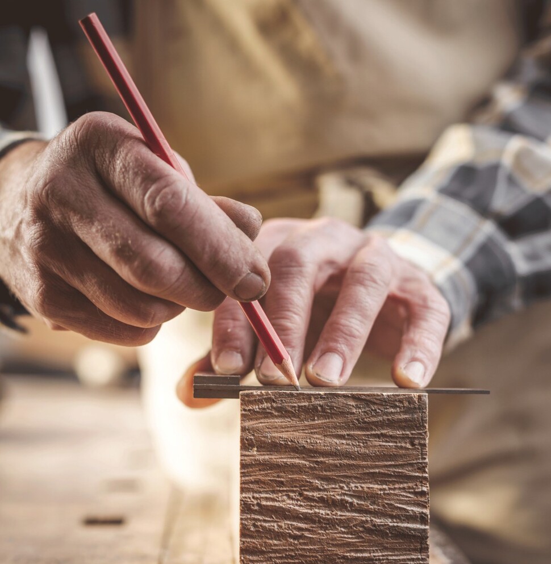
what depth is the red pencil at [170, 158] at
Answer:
It's 0.307 m away.
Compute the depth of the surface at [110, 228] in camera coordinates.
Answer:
Roughly 0.302 m from the viewpoint.
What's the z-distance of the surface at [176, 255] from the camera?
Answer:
0.302 m, roughly.
